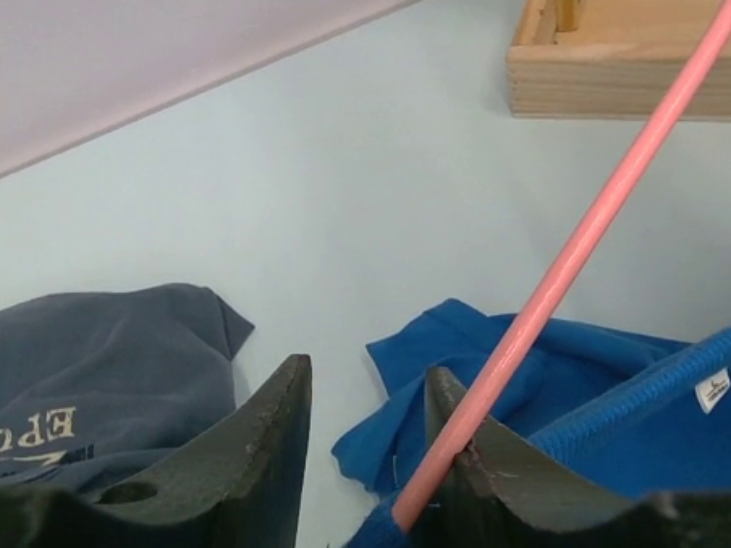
* **depth diff point [71, 144] - point [692, 328]:** 32 centimeters
* **point [107, 434] depth:** 32 centimeters
* **nearest to cam (point [505, 155]|point [660, 233]):** point [660, 233]
